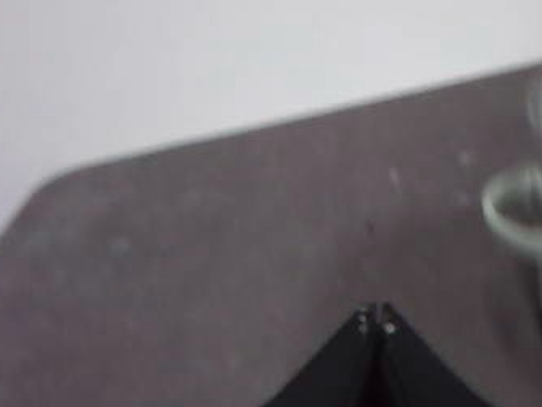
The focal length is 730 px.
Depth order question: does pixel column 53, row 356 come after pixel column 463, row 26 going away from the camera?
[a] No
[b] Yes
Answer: [a]
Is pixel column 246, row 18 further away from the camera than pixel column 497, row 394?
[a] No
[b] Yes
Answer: [b]
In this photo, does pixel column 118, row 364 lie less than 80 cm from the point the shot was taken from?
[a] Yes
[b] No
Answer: [a]
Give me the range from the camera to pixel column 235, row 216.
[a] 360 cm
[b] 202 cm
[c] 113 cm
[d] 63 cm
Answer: [d]
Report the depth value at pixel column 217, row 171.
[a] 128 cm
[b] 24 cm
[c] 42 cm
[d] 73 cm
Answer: [d]
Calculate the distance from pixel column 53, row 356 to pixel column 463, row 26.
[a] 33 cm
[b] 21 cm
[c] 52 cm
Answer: [c]
